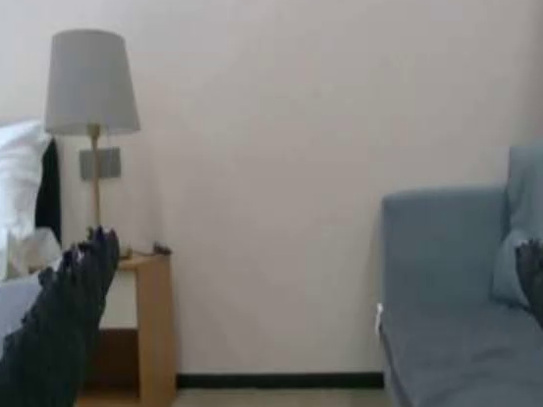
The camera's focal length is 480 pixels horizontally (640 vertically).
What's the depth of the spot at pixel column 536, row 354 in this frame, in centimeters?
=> 99.8 cm
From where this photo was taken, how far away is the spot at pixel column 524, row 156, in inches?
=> 60.6 in
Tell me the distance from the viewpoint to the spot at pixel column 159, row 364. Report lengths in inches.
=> 67.1 in
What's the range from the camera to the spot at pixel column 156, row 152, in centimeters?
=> 196.2 cm
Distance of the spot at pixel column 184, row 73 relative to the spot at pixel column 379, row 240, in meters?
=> 0.917 m
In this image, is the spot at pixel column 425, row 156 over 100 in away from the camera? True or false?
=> False
